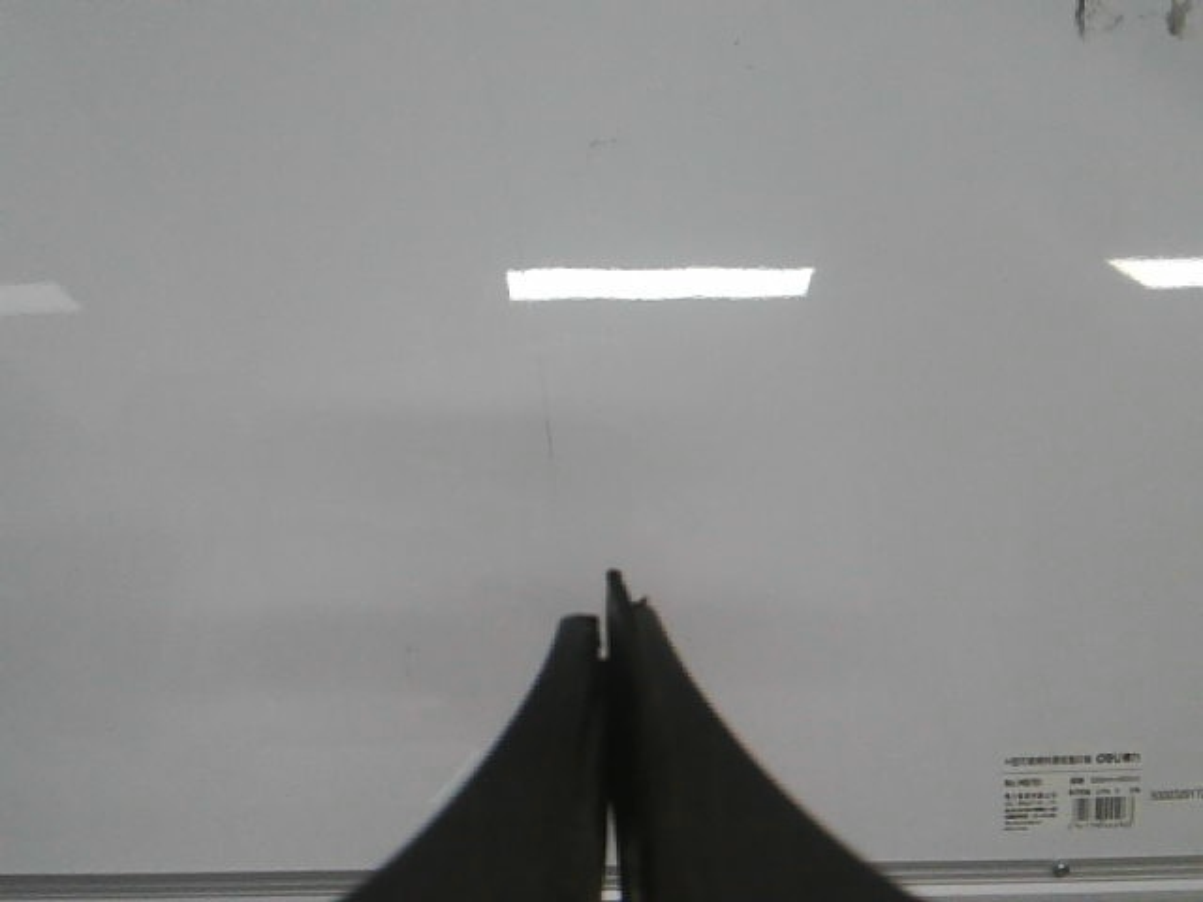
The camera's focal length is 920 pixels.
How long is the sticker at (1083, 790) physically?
Roughly 52 mm.

